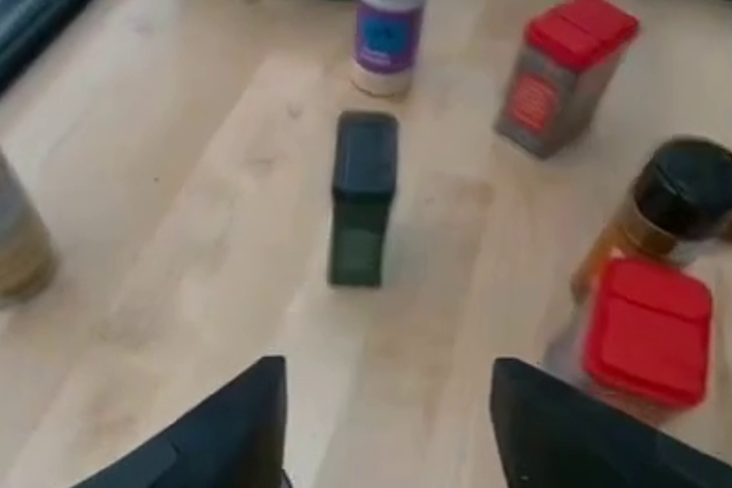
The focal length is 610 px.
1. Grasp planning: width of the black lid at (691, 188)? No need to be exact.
5 cm
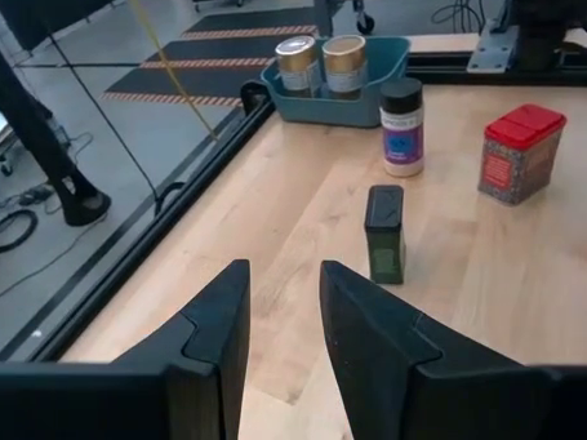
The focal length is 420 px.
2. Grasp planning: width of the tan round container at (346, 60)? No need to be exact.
5 cm
